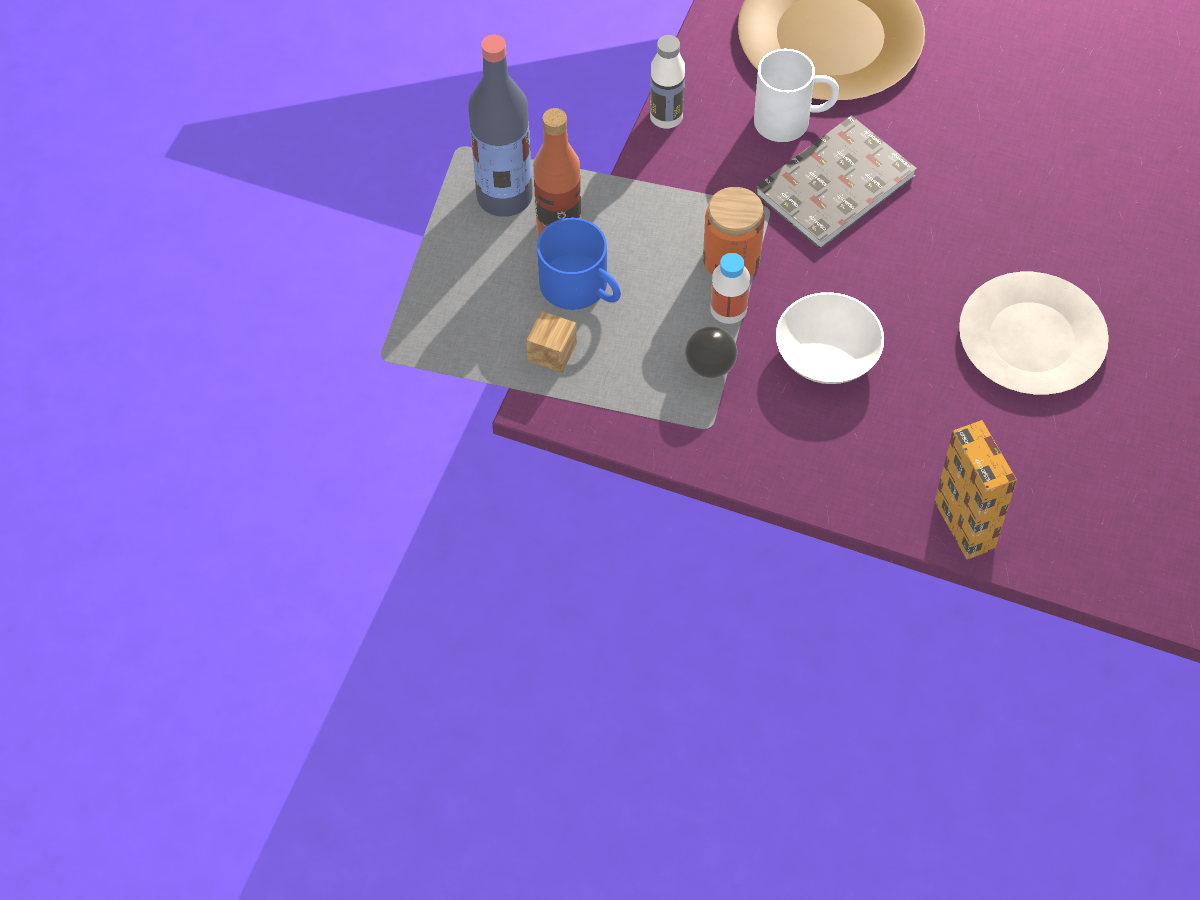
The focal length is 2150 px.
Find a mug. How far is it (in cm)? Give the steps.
Location: (787, 95)
Edge pixels: (754, 124), (813, 66)
Apparent size = sqrt((813 - 754)**2 + (124 - 66)**2) = 83 px
Actual size ~ 11.1 cm
Depth = focal length * actual size / apparent size = 2150 * 11.1 / 83 = 287.5 cm
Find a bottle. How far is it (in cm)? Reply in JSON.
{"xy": [730, 289], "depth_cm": 273.3}
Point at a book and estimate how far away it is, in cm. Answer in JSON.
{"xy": [835, 181], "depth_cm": 289.3}
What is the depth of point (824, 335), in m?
2.782
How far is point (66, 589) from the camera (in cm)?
359.2
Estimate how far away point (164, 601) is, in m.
3.579
